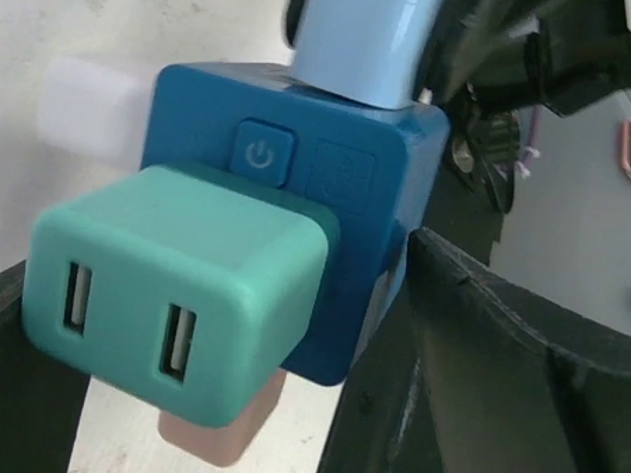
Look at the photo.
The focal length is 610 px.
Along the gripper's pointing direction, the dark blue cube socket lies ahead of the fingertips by 0.007 m.
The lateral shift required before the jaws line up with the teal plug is 0.009 m left.
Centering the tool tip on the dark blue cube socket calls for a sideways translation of 0.002 m left.
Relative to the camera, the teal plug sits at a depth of 0.086 m.
